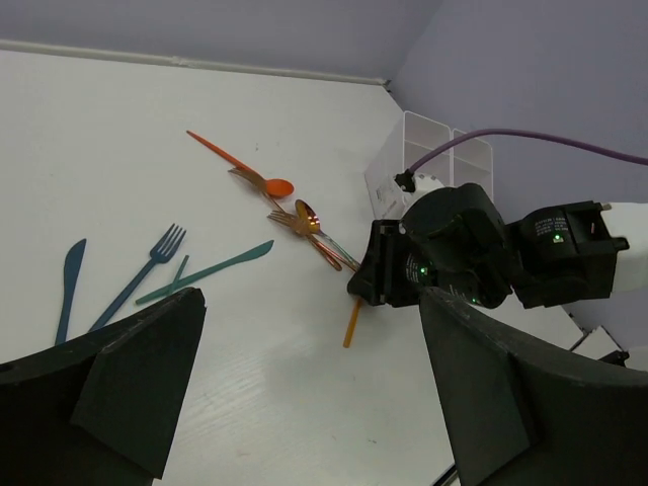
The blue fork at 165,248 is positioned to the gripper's left.
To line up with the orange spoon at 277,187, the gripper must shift left.
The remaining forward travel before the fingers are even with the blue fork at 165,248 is 19.6 centimeters.
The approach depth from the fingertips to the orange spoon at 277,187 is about 33.9 centimeters.
